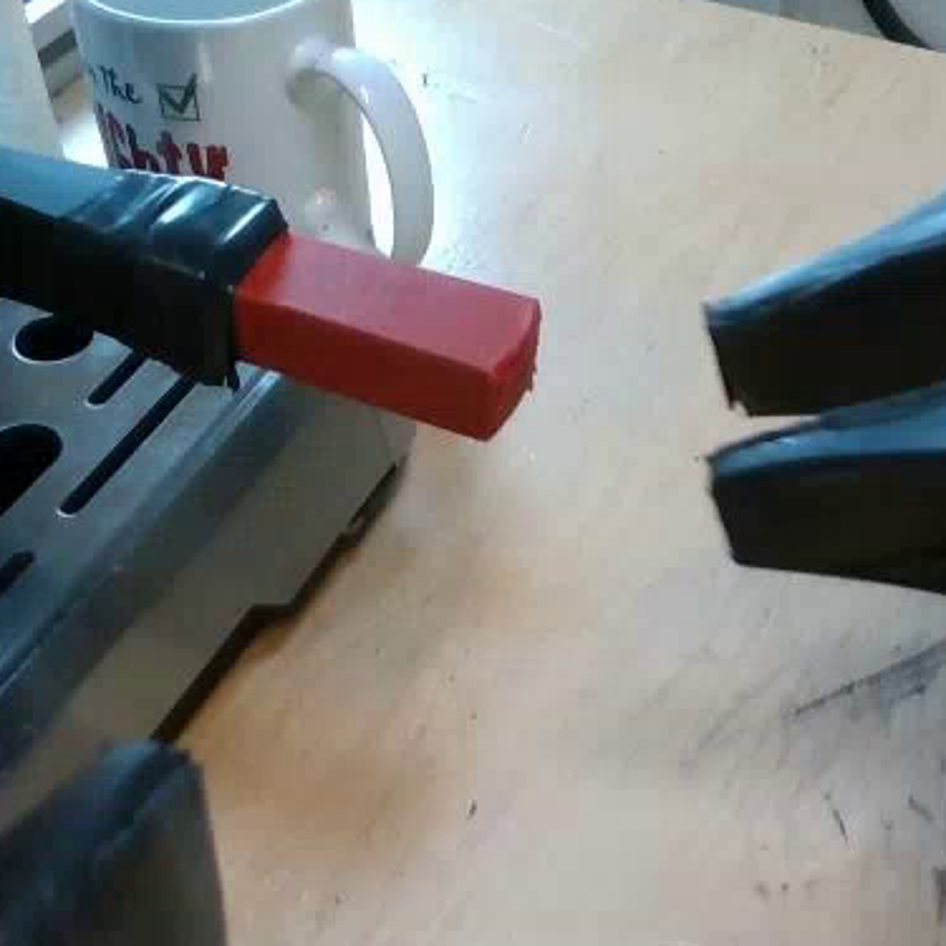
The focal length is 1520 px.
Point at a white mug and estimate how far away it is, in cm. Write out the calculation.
Position in the image: (228, 69)
Edge pixels: (99, 129), (379, 61)
Apparent span = sqrt((379 - 99)^2 + (129 - 61)^2) = 288 px
Physical span: about 8.9 cm
Distance from the camera = focal length * physical span / apparent span = 1520 * 8.9 / 288 = 47.0 cm
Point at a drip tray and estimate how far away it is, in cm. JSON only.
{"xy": [31, 523], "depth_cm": 33.9}
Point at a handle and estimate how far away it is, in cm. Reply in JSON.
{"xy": [362, 74], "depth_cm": 43.2}
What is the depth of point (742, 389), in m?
0.270
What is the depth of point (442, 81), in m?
0.590
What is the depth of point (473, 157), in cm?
55.3
